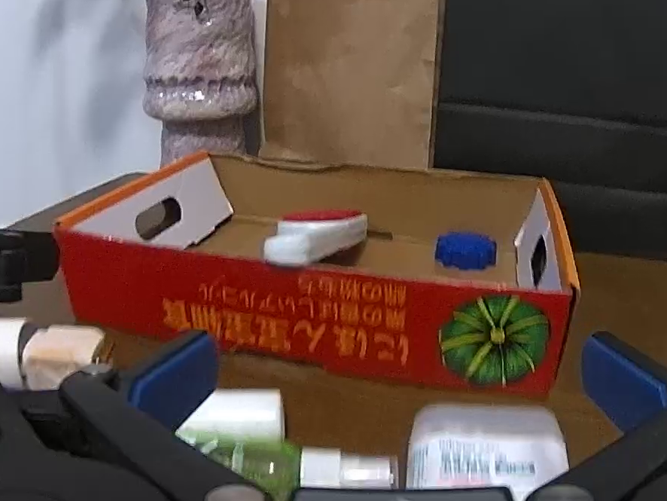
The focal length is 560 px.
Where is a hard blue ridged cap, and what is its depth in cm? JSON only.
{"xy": [461, 249], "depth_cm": 46.9}
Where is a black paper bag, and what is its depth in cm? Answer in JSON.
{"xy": [574, 75], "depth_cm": 48.9}
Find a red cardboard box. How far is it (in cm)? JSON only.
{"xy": [385, 313], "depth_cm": 29.7}
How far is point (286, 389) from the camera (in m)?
0.30
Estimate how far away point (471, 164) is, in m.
0.53
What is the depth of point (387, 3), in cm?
55.5
